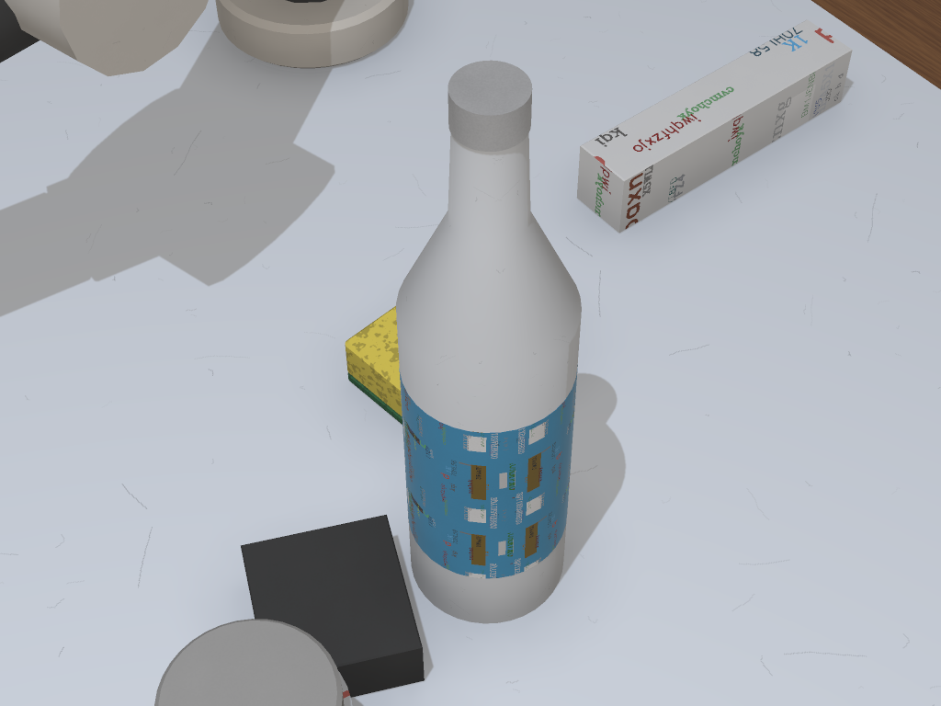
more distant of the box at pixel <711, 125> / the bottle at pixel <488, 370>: The box.
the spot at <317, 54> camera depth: 41 inches.
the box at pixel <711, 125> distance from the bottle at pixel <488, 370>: 14 inches.
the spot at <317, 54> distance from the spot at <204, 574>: 15 inches.
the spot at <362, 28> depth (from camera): 41 inches.
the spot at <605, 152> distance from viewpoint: 37 inches.
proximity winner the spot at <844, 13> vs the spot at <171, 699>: The spot at <171, 699>.
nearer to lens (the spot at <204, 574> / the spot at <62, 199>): The spot at <204, 574>.
